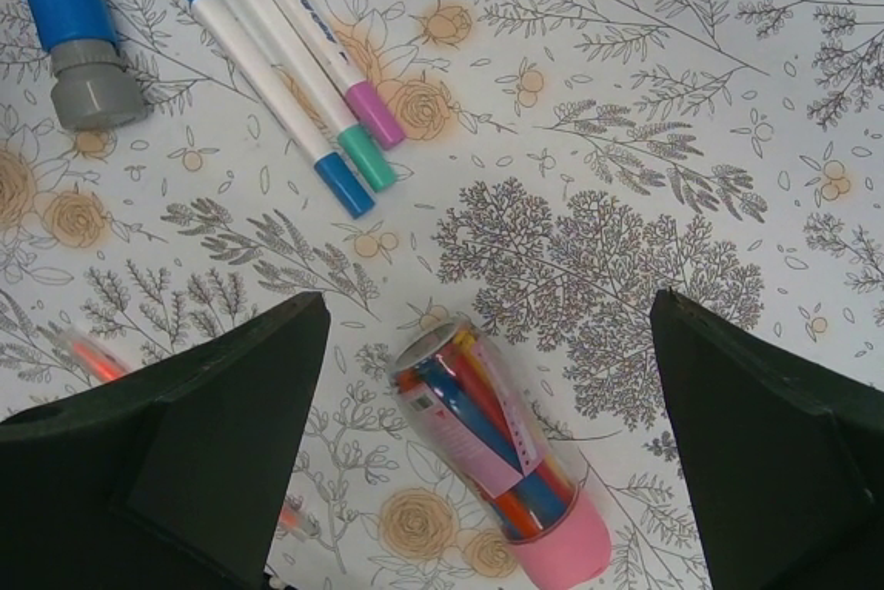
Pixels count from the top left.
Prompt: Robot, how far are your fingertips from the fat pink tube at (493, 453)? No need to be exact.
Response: The gap is 12cm.

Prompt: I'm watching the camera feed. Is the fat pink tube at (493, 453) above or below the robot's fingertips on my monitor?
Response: In the photo, the fat pink tube at (493, 453) is below the robot's fingertips.

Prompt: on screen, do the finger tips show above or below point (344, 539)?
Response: In the 2D image, the finger tips are above point (344, 539).

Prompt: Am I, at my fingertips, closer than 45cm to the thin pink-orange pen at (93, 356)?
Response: yep

